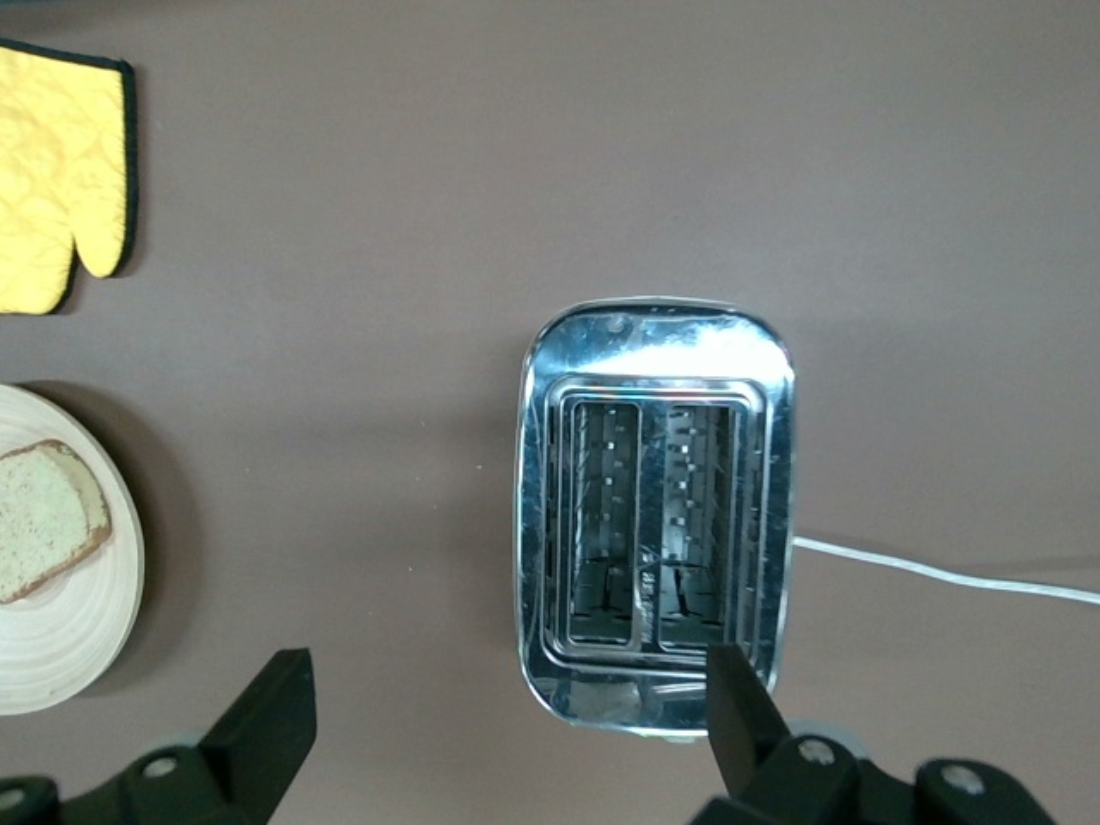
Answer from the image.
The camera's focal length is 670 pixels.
The maximum extent of the toaster at <657, 518> is roughly 9.6 in.
Depth comparison of the plate at <78, 660> and the toaster at <657, 518>: the farther is the plate.
The direct distance between the plate at <78, 660> and the toast at <50, 518> works out to 5.2 in.
